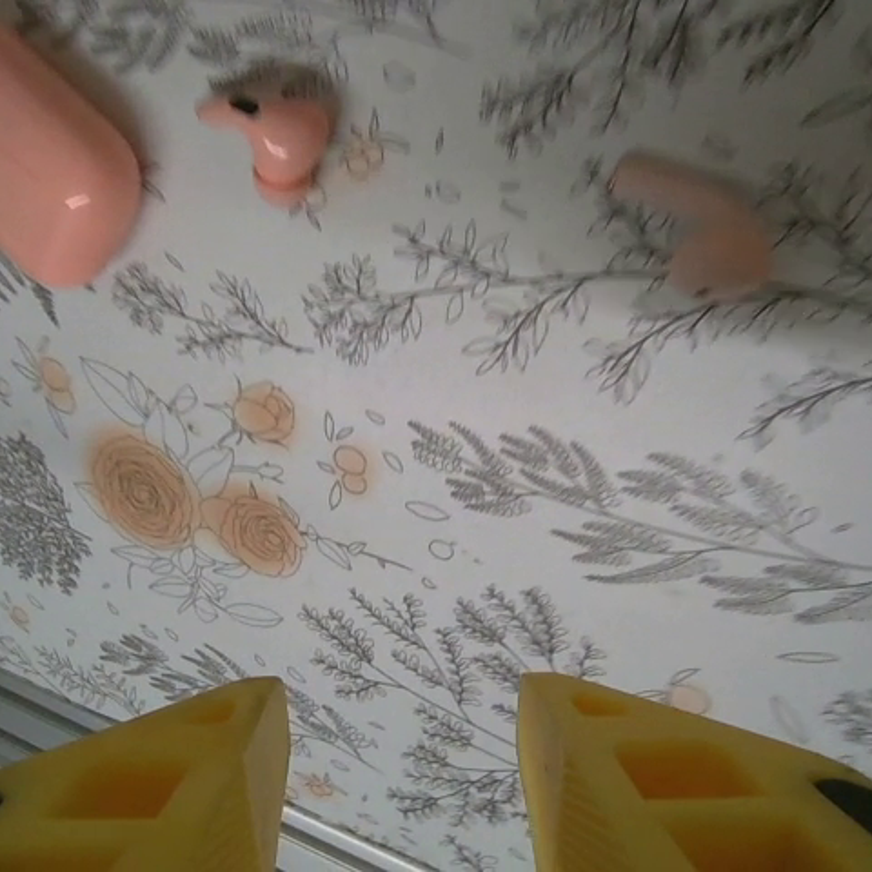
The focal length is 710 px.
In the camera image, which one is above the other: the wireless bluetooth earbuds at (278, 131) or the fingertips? In the camera image, the wireless bluetooth earbuds at (278, 131) is above the fingertips.
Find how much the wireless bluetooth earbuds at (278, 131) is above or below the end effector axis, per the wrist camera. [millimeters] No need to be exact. Around 67 millimetres up, I think.
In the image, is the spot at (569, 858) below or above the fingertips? The spot at (569, 858) appears below the fingertips in the image.
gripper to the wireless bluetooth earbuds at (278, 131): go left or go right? From what I can see, left.
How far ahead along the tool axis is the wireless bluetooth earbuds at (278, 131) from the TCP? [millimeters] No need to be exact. Roughly 81 millimetres ahead of the tips.
